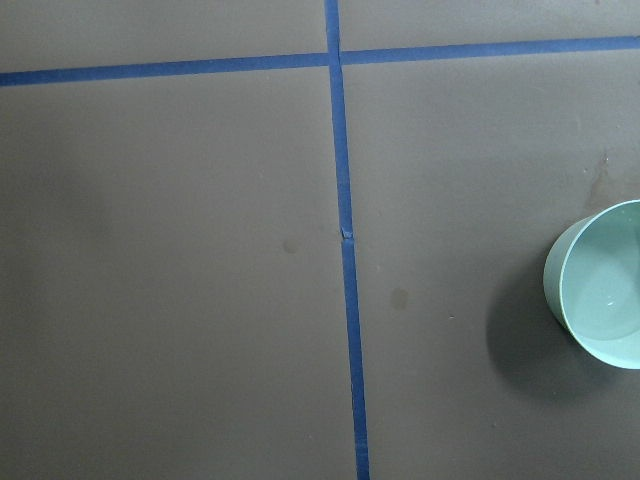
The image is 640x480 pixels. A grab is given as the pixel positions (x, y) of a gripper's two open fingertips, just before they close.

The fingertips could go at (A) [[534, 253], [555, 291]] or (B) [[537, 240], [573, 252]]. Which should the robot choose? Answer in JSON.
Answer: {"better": "B", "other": "slips"}

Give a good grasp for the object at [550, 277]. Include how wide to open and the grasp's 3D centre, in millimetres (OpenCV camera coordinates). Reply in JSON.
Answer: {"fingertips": [[515, 259], [574, 270]], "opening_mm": 47, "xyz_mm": [169, 17, 351]}

